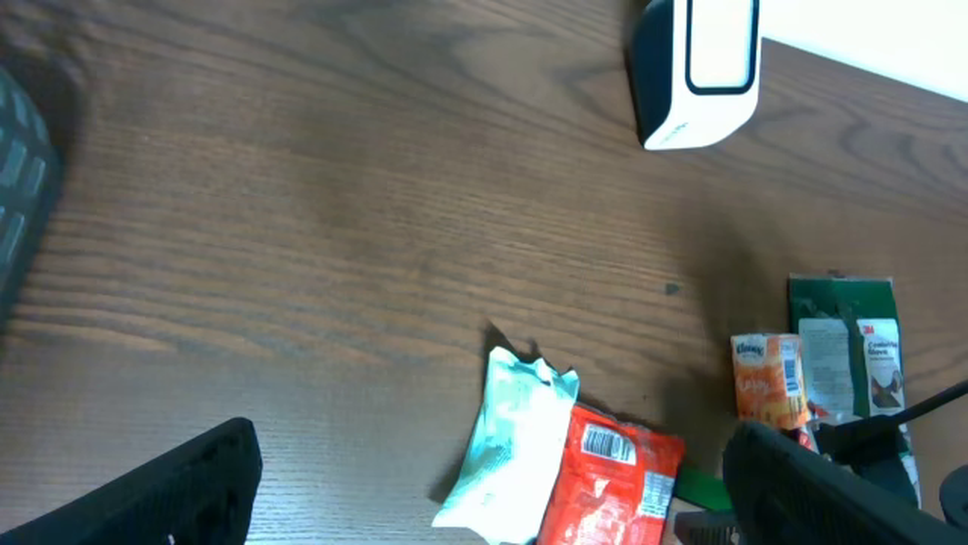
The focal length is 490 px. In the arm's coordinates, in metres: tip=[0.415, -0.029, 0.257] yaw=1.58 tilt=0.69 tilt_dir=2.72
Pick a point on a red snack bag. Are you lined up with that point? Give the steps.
Red snack bag: pixel (620, 460)
Spot straight below the gripper: (361, 377)
Offset right in the picture ≈ 0.186 m
Offset up in the picture ≈ -0.061 m
Picture right, in the arm's axes = (cos(yaw), sin(yaw)) = (cos(1.58), sin(1.58)) = (-0.009, 1.000)
Picture up, in the arm's axes = (-sin(yaw), cos(yaw)) = (-1.000, -0.009)
Move = offset right · picture right + offset up · picture up = 0.186 · (-0.009, 1.000) + (-0.061) · (-1.000, -0.009) = (0.059, 0.187) m
Target = tip + move = (0.415, -0.029) + (0.059, 0.187) = (0.474, 0.158) m
Distance to move = √(0.059² + 0.187²) = 0.196 m
Lined up (within 0.02 m)? 0.196 ≥ 0.02, so no
